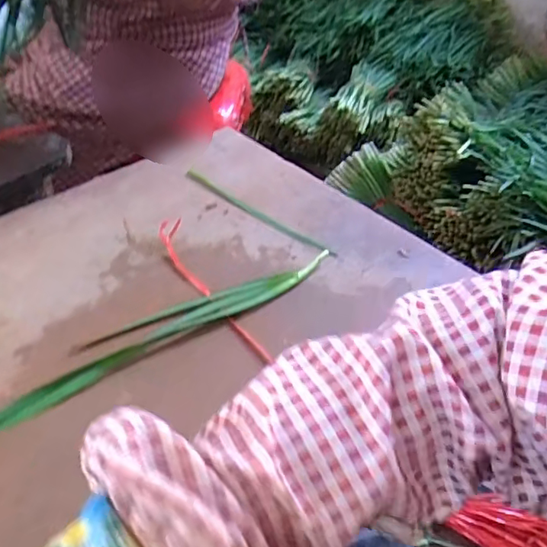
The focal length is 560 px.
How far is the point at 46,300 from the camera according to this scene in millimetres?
540

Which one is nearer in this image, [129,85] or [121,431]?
[121,431]

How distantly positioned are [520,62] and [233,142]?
99.0 centimetres

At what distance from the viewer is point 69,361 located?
48.6cm

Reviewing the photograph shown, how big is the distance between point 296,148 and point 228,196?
2.209ft

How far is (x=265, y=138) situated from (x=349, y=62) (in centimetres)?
24.9

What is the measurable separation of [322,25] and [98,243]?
0.969 m

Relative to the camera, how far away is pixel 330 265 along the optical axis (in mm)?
587

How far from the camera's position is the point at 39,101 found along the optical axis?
86.6 cm

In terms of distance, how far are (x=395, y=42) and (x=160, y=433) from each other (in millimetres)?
1255

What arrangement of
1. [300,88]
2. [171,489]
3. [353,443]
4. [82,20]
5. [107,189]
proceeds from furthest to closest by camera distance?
[300,88] > [82,20] > [107,189] > [353,443] > [171,489]

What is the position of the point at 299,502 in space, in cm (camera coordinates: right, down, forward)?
(1.0, 9.0, 21.4)

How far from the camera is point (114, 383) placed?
18.34 inches

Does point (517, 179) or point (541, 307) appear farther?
point (517, 179)

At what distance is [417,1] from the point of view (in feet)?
4.574

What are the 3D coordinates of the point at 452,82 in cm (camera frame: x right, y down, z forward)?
(40.1, -42.7, 127.3)

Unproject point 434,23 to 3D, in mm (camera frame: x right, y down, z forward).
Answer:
(378, -586, 1344)

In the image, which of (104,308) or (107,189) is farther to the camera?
(107,189)

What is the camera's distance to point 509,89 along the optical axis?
4.423 feet

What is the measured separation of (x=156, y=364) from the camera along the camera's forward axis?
485 mm

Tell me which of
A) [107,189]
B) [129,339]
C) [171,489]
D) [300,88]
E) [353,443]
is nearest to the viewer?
[171,489]

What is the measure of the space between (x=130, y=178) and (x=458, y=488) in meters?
0.549

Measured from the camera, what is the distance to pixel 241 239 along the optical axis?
0.616 meters
